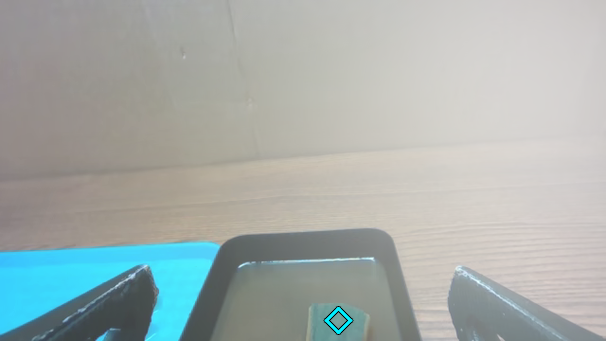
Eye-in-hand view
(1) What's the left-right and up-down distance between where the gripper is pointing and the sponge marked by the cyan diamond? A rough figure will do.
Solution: right by 0.03 m, down by 0.14 m
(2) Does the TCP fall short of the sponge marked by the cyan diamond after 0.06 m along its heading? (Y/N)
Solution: Y
